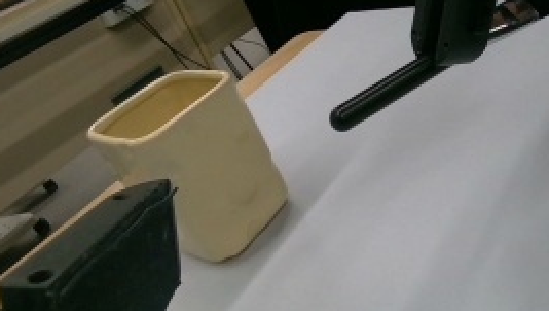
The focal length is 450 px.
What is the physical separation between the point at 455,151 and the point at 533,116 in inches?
2.53

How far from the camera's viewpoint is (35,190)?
2173mm

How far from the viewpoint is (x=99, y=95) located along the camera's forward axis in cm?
148.8

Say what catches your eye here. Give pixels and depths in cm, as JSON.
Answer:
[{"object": "utensil", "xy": [389, 93], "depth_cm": 20.1}, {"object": "cup", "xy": [194, 165], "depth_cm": 27.4}]

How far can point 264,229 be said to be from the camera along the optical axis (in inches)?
13.00

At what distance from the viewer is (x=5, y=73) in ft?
4.299

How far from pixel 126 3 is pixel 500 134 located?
1395 millimetres

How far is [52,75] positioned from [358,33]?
1108 millimetres

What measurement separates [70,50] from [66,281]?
4.899ft

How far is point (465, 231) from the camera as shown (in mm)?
252

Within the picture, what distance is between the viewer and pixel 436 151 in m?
0.321

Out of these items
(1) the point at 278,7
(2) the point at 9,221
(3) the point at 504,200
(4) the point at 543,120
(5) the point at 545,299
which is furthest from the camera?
(2) the point at 9,221

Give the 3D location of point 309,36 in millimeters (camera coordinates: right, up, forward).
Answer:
(57, 186, 702)

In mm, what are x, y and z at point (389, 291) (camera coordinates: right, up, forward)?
(65, -76, 242)

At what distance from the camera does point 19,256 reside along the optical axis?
177.8 centimetres

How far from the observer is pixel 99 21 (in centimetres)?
145.5

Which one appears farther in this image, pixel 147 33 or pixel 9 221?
pixel 9 221

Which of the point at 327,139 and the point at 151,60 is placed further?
the point at 151,60
